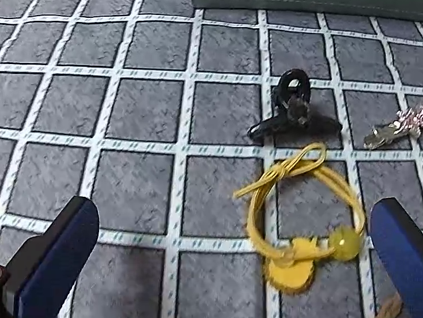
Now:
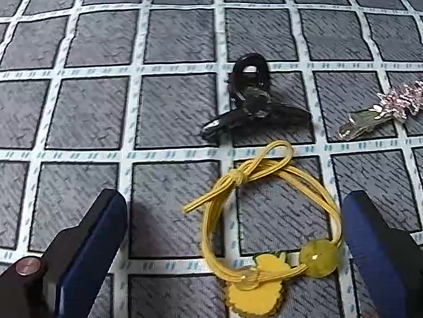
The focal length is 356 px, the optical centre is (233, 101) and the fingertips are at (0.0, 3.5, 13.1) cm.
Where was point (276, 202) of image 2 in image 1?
[309, 196]
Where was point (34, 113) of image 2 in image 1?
[94, 105]
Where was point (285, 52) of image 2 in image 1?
[320, 71]
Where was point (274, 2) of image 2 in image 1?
[310, 27]
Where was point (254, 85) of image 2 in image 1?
[296, 96]
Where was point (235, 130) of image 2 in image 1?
[277, 134]
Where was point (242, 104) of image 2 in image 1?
[286, 111]
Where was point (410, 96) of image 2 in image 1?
out of view
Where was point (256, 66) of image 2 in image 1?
[298, 80]
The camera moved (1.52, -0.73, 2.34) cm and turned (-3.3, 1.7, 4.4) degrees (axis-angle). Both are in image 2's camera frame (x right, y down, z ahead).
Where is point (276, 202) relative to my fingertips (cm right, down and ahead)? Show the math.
Same point in image 1: (309, 196)
Lens distortion: small
Corrected for the turn = (309, 196) rotated by (3.3, -1.7, -4.4) degrees = (303, 168)
Parallax in y = 168 - 202 = -34 px
Pixels from centre = 168 - 101 = 67 px
Depth = (focal length × move down - pixels from centre × move ahead) / parallax = (356 × (-0.73) - 67 × 2.34) / (-34) = (-259.88 - 156.78) / (-34) = -416.66 / (-34) = 12.3 cm
Right of the camera = (x - centre x) × depth / focal length = (276 - 233) × 12.3 / 356 = 1.5 cm
Down from the camera = (y - centre y) × depth / focal length = (202 - 101) × 12.3 / 356 = 3.5 cm
Offset = (right, down, depth) - fingertips = (1.5, 3.5, 12.3) - (0.0, 3.5, 13.1) = (1.5, 0.0, -0.8) cm
Is that point where the fingertips would close? yes
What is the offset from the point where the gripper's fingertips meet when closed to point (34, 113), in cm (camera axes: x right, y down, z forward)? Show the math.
Same point in image 1: (94, 105)
Lens distortion: too large to triangulate
Depth by eye ≈ 14.1 cm
Right of the camera ≈ -8.9 cm
Down from the camera ≈ 0.5 cm
Offset = (right, down, depth) - fingertips = (-8.9, 0.5, 14.1) - (0.0, 3.5, 13.1) = (-8.9, -3.0, 1.0) cm
Is that point where the fingertips would close? no
